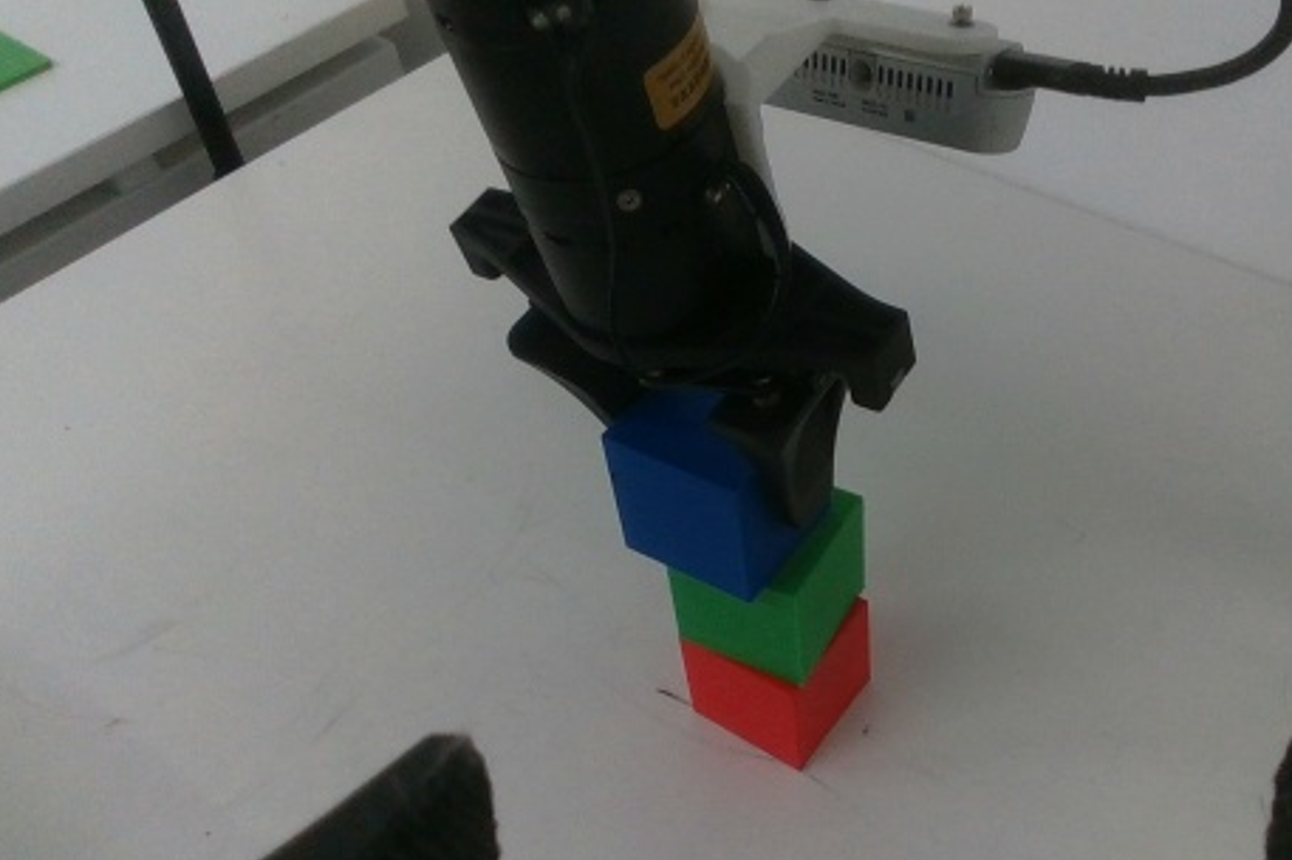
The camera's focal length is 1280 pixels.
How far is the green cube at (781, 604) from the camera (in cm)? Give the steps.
True span: about 6.3 cm
Endpoints: (704, 643), (864, 564)
Apparent span = sqrt((864 - 704)^2 + (643 - 564)^2) = 178 px
Distance = focal length * true span / apparent span = 1280 * 6.3 / 178 = 45.3 cm
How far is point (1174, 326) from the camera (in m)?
0.639
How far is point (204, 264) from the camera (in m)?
0.692
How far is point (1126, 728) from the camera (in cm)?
49.0
